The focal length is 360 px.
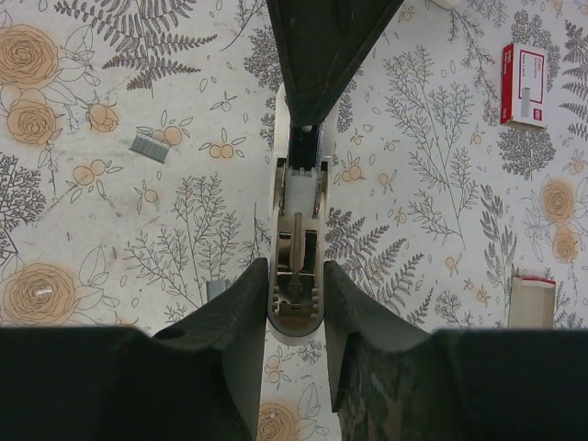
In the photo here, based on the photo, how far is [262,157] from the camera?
0.838 ft

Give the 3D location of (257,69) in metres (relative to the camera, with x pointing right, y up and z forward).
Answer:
(-0.028, 0.111, 0.257)

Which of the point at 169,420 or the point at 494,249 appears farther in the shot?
the point at 494,249

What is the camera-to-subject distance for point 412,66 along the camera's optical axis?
29.0cm

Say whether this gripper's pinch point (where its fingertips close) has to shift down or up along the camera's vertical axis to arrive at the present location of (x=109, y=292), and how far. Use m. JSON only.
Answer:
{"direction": "down", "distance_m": 0.025}

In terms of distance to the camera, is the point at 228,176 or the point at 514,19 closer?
the point at 228,176

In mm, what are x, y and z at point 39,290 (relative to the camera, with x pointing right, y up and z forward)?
(-157, -40, 217)

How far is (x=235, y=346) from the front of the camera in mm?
71

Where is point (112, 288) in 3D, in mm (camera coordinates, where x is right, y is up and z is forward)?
(-117, -40, 227)

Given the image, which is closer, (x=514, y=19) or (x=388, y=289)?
(x=388, y=289)

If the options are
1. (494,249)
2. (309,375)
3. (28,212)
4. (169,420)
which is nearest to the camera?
(169,420)

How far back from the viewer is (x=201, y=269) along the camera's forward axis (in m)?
0.242

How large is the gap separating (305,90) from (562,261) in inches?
12.41

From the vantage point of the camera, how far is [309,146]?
6.16 inches

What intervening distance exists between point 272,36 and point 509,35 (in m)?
0.217

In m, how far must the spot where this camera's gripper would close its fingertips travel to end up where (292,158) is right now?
0.049

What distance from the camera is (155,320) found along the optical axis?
9.18 inches

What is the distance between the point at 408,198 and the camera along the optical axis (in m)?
0.284

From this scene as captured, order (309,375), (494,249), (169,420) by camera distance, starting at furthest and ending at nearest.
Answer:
(494,249), (309,375), (169,420)

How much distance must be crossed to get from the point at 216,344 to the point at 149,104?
21.6 cm

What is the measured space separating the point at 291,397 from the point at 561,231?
27.9cm

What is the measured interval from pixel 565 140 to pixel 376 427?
373 millimetres

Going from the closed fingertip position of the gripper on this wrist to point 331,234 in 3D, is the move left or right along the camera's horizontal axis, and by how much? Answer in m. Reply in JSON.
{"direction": "right", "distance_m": 0.026}

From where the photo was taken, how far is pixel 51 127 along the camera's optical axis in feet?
0.728

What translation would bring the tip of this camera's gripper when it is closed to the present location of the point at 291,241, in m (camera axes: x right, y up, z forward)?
(-0.002, 0.012, 0.004)

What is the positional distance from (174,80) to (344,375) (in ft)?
0.750

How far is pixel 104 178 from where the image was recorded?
22.8 cm
